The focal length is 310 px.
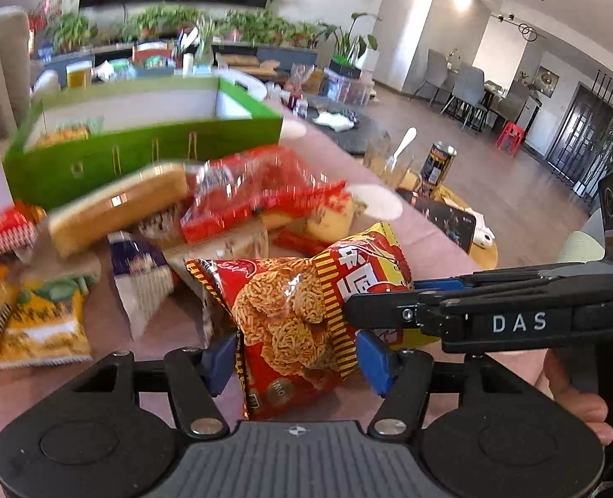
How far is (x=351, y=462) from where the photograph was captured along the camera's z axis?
49 millimetres

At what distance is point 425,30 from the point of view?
331.1 centimetres

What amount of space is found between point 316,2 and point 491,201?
8.022 ft

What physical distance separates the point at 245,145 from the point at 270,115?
0.039 metres

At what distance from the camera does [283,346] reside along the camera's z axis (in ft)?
0.455

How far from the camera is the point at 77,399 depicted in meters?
0.055

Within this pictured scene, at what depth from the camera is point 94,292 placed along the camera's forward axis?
17.5 centimetres

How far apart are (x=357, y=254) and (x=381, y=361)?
7.7 cm

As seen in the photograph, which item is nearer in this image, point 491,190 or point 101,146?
point 101,146

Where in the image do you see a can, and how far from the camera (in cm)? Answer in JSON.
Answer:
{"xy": [438, 166], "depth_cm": 55.6}

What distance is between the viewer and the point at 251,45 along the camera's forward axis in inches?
86.19

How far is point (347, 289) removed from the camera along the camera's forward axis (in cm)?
15.7

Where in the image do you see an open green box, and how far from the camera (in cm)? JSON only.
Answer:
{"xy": [143, 149], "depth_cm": 23.8}

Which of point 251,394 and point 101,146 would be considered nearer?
point 251,394

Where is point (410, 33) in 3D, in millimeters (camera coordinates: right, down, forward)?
(1442, -2970, 3387)

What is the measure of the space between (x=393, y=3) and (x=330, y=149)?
162.16 inches

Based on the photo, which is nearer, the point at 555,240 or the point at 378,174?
the point at 378,174

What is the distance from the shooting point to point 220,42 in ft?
6.674

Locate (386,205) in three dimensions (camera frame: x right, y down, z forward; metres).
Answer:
(0.091, -0.050, 0.348)
